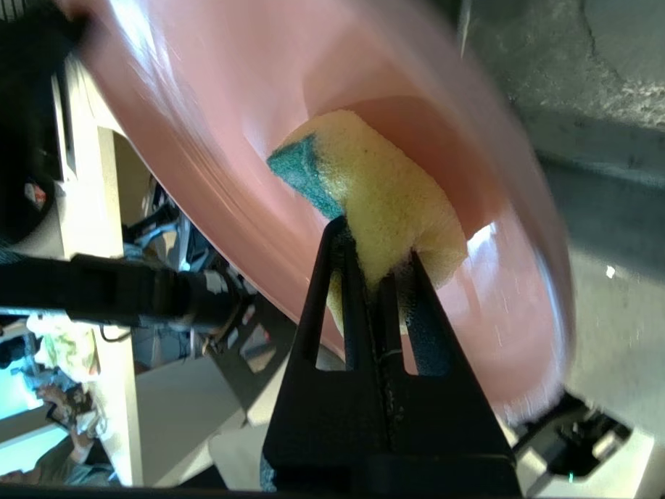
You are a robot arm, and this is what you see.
The point at (x=132, y=452) from the point at (x=638, y=282), distance?
A: 2.80 meters
B: 1.66 meters
C: 0.99 meters
Answer:
B
Distance of the point at (x=132, y=452) from the lens?
A: 1.54 meters
B: 3.18 meters
C: 0.36 meters
D: 0.75 meters
Answer:
A
Pick the farther one: the point at (x=167, y=438) or the point at (x=638, y=282).
A: the point at (x=167, y=438)
B: the point at (x=638, y=282)
Answer:
A
What distance is there between the point at (x=196, y=386) and the point at (x=327, y=381)?
A: 2.33 meters
B: 3.35 meters
C: 1.62 meters
D: 4.80 meters
Answer:
A
Is the point at (x=157, y=417) or the point at (x=5, y=121) the nearer one?
A: the point at (x=157, y=417)
B: the point at (x=5, y=121)
Answer:
B
Can you estimate how far the point at (x=5, y=121) is from the point at (x=157, y=417)?
A: 4.32 meters
B: 2.05 meters
Answer:
B
how far away is the point at (x=196, y=386) from the camera in this shot
A: 1.53 meters
B: 2.24 meters
Answer:
B
Quick one: depth of the point at (x=327, y=381)?
A: 0.44 meters
B: 0.09 meters
C: 0.20 meters
D: 0.04 meters
Answer:
B
